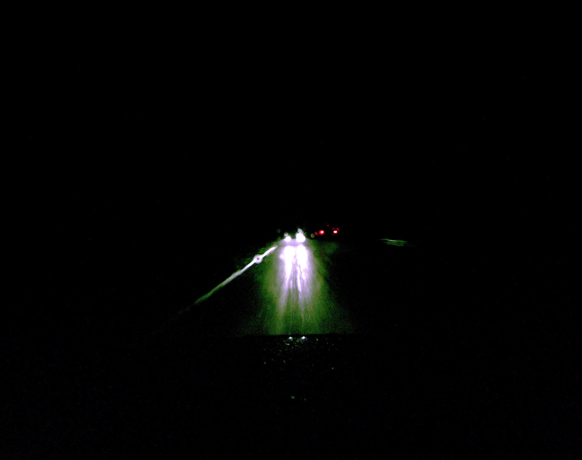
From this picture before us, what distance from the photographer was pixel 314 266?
30.5ft

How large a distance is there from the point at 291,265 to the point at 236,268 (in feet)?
8.93

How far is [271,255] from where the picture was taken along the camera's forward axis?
47.3 feet

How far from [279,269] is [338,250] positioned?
799cm

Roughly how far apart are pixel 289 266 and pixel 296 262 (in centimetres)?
99

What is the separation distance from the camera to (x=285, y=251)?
670 inches

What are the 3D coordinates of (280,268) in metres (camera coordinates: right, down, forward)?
(-0.54, 1.65, 9.45)

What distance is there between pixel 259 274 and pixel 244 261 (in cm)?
260

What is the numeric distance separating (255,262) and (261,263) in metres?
0.30

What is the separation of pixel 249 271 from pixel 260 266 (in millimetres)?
1269

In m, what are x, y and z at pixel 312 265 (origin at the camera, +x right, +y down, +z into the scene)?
(0.92, 1.54, 9.41)

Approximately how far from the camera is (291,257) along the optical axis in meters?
12.5

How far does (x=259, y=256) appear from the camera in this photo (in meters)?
13.0

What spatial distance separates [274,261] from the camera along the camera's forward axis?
11325 mm

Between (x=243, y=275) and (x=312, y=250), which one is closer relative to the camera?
(x=243, y=275)

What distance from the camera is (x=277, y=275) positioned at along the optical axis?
7.86 metres

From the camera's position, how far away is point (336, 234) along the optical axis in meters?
22.7

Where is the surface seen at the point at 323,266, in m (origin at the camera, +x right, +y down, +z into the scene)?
(1.44, 1.53, 9.27)

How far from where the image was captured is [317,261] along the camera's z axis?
35.1 ft
